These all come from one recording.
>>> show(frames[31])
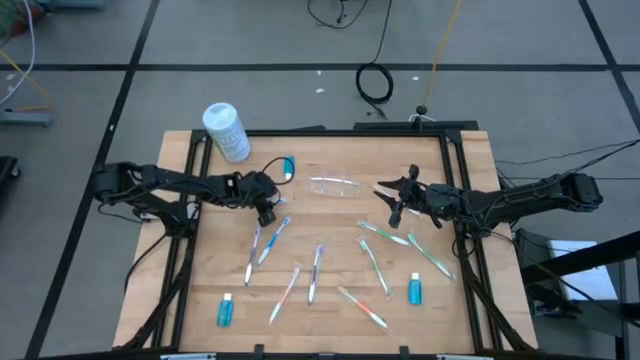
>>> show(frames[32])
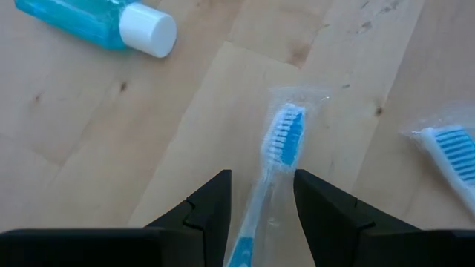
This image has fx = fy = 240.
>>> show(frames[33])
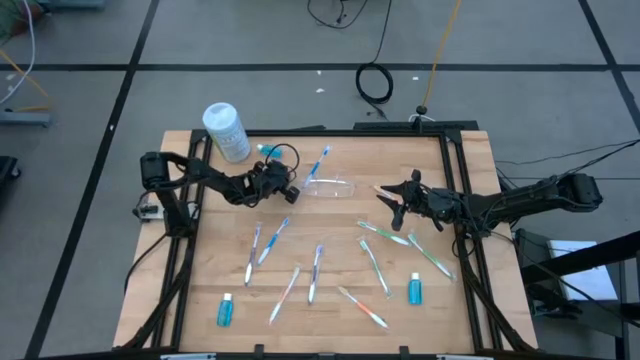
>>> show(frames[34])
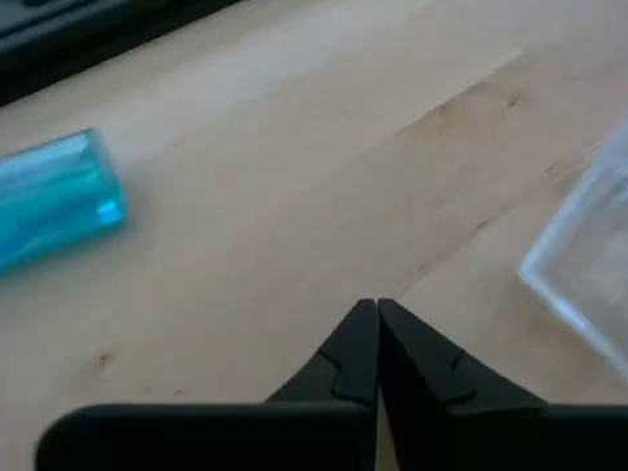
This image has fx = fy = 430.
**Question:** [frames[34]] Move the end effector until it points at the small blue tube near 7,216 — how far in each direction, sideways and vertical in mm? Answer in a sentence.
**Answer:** The horizontal and vertical correction to target the small blue tube near 7,216 is 108 millimeters to the left and 19 millimeters up.

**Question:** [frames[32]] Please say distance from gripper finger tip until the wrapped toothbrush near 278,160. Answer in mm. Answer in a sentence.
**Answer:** The gap between the jaw tips and the wrapped toothbrush near 278,160 is about 11 millimeters.

